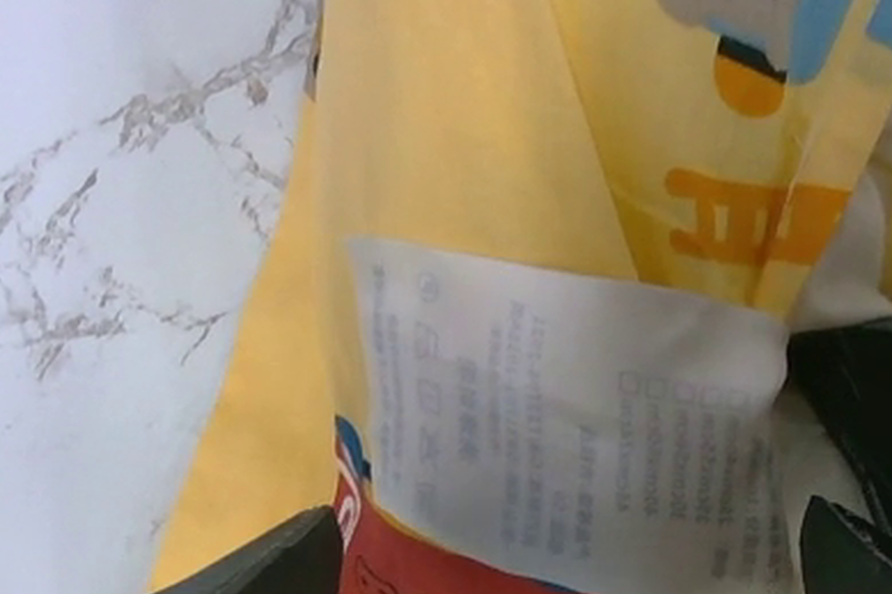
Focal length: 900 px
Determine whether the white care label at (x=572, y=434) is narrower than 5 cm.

Nope.

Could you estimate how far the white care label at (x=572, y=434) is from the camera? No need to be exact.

6 in.

